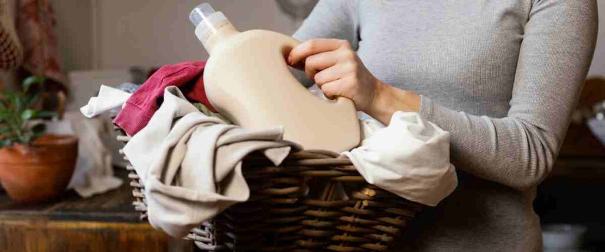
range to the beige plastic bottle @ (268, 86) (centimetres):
120
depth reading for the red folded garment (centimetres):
123
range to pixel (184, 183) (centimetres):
106
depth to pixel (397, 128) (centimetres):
113
